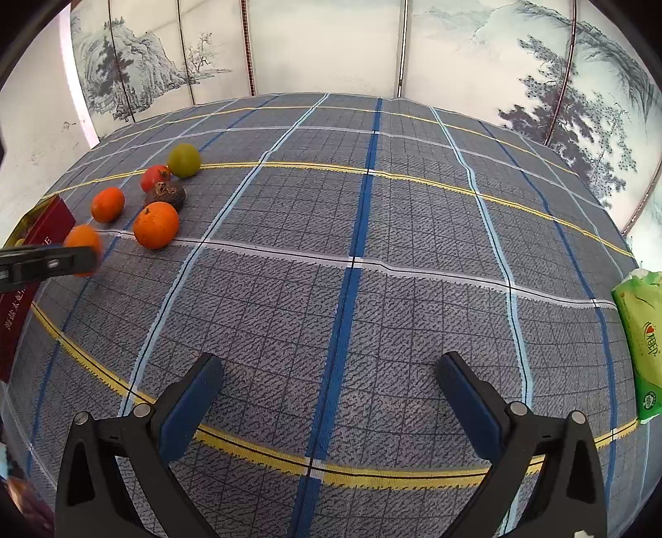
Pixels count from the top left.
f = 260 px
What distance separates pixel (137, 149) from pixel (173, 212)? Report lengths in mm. 344 mm
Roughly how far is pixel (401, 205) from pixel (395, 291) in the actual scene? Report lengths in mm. 82 mm
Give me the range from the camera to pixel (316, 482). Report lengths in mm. 81 mm
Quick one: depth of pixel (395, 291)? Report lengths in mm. 137 mm
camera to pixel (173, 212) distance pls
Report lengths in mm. 155 mm
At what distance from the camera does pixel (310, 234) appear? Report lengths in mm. 165 mm
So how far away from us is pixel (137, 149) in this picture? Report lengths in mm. 317 mm
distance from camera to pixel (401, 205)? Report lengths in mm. 184 mm
